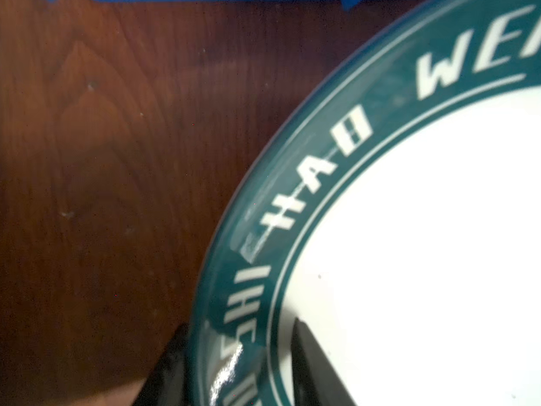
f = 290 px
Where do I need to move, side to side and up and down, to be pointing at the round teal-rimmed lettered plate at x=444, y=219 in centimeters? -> Roughly 6 cm to the right and 3 cm up.
